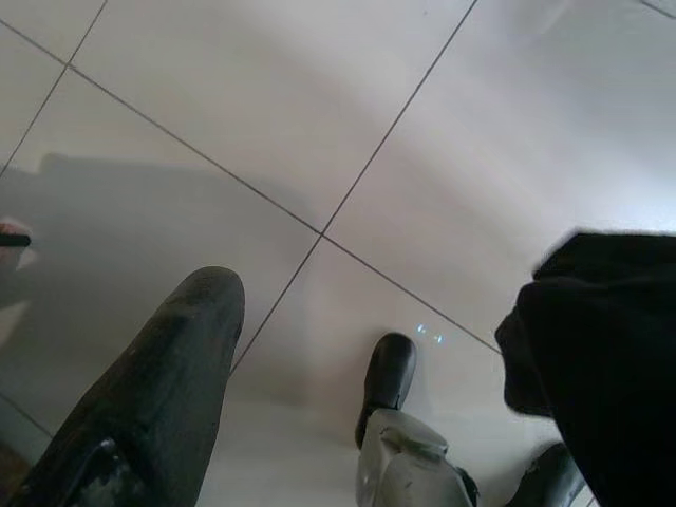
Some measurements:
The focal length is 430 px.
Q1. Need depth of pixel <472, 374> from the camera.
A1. 64.9 cm

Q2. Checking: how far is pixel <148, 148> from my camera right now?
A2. 72.5 cm

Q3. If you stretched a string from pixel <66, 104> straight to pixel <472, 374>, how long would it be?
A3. 84.0 cm

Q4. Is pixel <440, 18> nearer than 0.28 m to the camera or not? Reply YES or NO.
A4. NO

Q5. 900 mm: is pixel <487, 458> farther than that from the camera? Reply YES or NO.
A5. NO

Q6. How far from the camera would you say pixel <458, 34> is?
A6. 64.6 cm

